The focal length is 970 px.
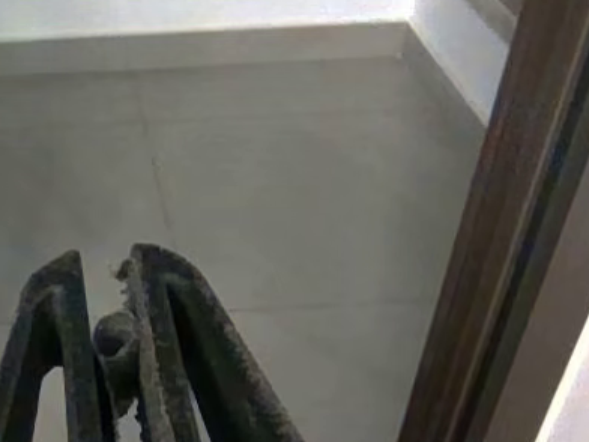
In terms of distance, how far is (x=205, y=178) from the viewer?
1811mm

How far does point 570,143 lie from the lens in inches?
17.93

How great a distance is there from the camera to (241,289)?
1602 mm

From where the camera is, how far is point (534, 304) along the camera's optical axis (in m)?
0.468

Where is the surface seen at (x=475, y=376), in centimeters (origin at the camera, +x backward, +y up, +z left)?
(-53.2, -8.2, -8.9)

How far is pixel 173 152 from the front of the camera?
184.9cm

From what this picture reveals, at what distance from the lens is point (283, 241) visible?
5.572 feet

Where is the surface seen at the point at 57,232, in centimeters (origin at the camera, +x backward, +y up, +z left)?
(-163.2, -1.7, 40.5)

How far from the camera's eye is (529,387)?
47.2 cm

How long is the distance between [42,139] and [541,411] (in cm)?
150.8

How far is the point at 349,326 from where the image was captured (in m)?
1.557

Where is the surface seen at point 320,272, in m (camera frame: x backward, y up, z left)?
(-1.649, -0.087, -0.035)

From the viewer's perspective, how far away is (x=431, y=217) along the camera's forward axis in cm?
180.2

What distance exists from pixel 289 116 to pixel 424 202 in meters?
0.337

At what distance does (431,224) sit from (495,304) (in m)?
1.288
